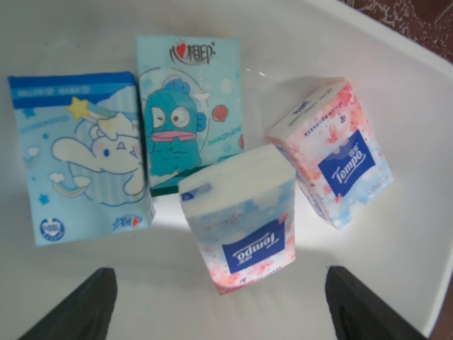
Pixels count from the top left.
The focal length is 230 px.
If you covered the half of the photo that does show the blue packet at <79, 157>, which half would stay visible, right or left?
Right
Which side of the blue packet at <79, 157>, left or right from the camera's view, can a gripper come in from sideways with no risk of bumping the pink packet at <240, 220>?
Left
